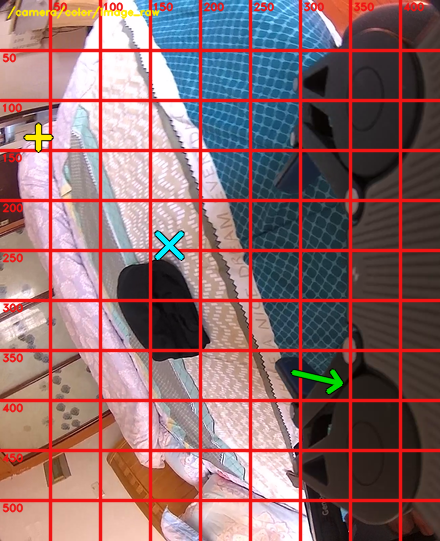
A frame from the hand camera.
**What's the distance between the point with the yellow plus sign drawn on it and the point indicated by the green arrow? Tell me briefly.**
About 1.295 m.

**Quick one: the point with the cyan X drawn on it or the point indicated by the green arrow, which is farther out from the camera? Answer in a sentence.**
The farther one is the point with the cyan X drawn on it.

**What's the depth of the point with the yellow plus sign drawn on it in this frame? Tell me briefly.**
Close to 0.792 m.

